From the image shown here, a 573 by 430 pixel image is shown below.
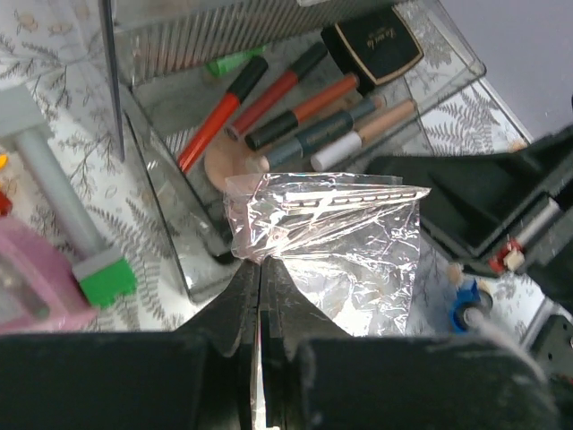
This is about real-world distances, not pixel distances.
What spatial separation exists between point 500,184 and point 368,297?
0.12 meters

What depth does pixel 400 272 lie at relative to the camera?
16.4cm

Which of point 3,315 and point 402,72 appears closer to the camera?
point 3,315

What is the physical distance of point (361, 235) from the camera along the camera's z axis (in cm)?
15.8

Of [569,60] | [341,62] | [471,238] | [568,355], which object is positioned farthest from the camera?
[569,60]

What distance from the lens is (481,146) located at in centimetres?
43.6

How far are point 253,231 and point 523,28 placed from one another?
47.6 cm

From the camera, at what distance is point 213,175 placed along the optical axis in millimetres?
297

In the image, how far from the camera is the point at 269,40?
0.24 meters

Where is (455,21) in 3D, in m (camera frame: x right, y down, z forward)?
(0.212, -0.244, 0.492)

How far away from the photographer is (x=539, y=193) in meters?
0.21

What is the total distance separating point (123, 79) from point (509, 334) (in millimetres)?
429

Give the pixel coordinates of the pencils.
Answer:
[285, 89]

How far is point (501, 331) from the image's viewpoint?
1.325 ft

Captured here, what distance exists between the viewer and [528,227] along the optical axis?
205mm

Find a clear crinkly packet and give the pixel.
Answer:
(329,232)

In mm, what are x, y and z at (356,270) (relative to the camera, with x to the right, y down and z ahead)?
(28, 22, 158)

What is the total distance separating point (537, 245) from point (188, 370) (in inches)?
8.58

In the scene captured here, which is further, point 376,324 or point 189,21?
point 189,21
